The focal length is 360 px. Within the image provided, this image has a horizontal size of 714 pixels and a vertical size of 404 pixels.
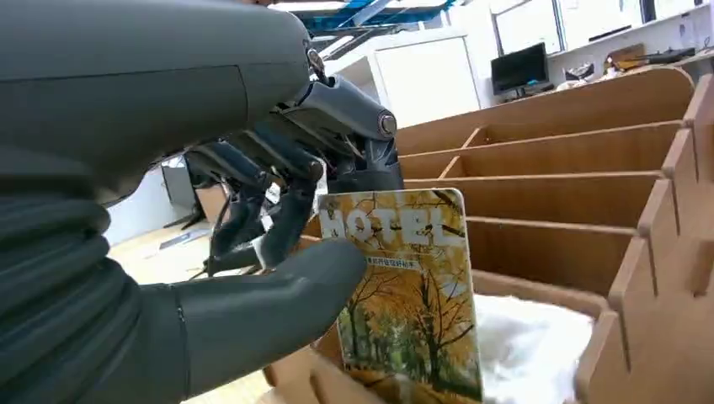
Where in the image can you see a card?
(412,286)

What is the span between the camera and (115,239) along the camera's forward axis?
1421 mm
